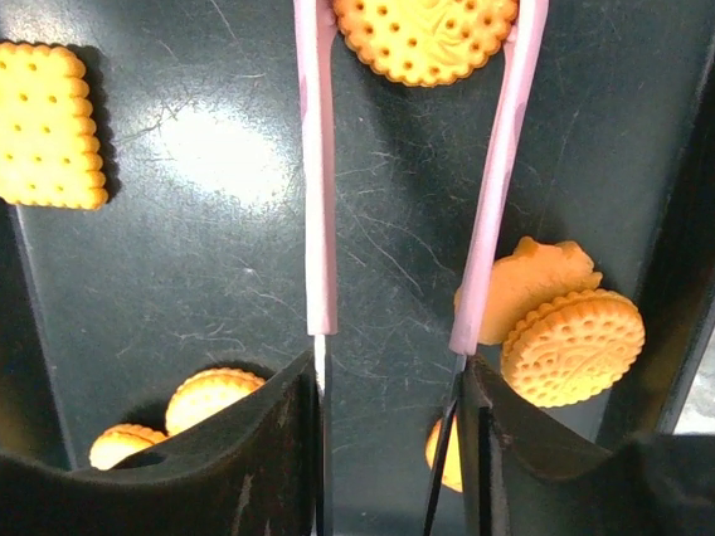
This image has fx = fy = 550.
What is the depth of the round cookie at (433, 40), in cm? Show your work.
Real span ≈ 4.0 cm
Edges: (345, 40), (505, 40)
Span in the image = 505 - 345 = 160 px
Depth = focal length · real span / span in the image = 550 · 4.0 / 160 = 13.8 cm
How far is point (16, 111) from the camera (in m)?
0.156
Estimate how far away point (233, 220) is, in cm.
17.9
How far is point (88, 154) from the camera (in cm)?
16.3
